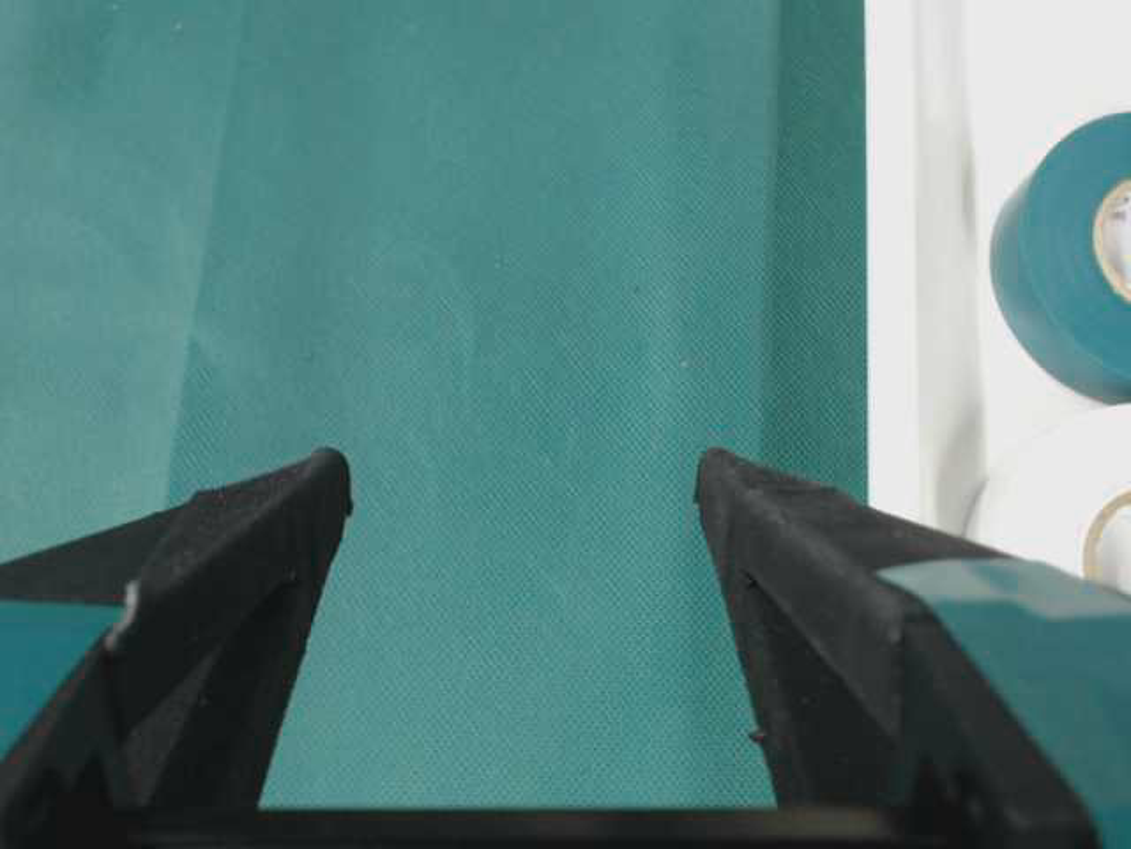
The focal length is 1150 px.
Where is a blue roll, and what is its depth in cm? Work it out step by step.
Location: (1062, 230)
Opposite edges: (1061, 142), (1061, 381)
Span in pixels = 381 - 142 = 239 px
True span ~ 5.9 cm
Depth = focal length * true span / span in pixels = 1150 * 5.9 / 239 = 28.4 cm
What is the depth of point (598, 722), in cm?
25.9
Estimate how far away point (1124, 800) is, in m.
0.079
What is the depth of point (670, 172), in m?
0.295
